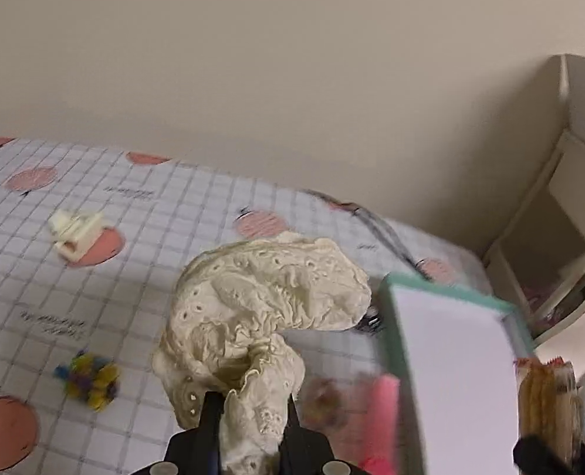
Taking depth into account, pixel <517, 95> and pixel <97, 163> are 26.1 in apart.
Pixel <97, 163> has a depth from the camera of 18.1 in.
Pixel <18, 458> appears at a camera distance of 6.4 in.
